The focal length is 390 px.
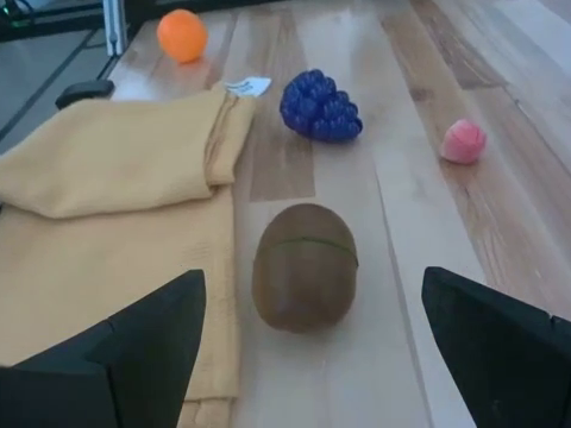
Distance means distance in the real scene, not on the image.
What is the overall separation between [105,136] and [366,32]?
0.304m

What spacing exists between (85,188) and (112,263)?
0.236 feet

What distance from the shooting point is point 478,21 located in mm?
420

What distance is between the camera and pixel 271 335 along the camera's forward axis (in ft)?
0.647

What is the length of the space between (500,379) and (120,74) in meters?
0.480

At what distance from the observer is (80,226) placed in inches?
10.33

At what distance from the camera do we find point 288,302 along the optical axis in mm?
173

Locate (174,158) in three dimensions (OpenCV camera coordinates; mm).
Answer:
(-79, -39, 272)

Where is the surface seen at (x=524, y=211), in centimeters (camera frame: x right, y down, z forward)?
(14.3, -0.2, 23.4)

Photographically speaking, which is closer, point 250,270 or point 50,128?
point 250,270

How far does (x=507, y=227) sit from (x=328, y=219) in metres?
0.114

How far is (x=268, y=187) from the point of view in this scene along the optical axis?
27.7 centimetres

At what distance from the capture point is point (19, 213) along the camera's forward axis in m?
0.271

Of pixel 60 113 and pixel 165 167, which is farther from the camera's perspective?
pixel 60 113

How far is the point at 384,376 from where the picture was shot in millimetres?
177

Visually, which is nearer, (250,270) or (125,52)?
(250,270)

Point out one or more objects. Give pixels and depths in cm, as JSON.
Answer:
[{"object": "brown kiwi", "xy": [307, 264], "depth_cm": 17.3}, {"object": "small pink fruit", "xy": [464, 142], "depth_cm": 25.6}]

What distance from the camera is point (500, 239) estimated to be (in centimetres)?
22.2
